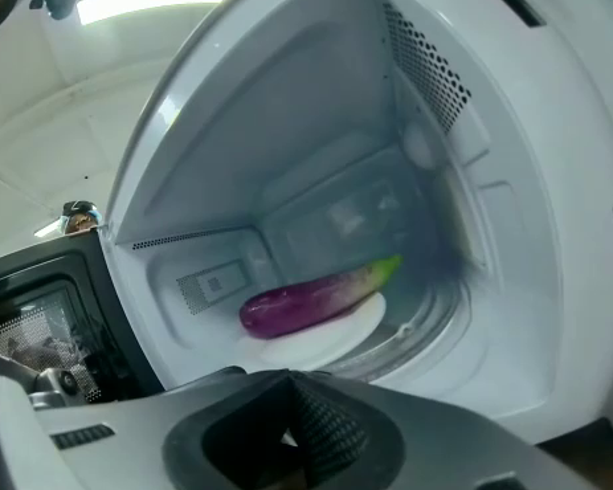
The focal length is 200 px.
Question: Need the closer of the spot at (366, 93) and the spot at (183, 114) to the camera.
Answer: The spot at (183, 114).

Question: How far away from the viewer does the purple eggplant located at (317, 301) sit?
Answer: 160 millimetres.

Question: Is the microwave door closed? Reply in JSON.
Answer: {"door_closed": false, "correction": "The microwave door is open."}

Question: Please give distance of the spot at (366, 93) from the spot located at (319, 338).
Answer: 191 millimetres.

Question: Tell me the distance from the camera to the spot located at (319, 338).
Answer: 148 millimetres.

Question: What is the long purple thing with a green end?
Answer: It is an eggplant.

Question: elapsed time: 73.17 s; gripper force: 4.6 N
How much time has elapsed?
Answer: The elapsed time is 73.17 s.

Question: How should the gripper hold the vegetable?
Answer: Gently, around its middle.

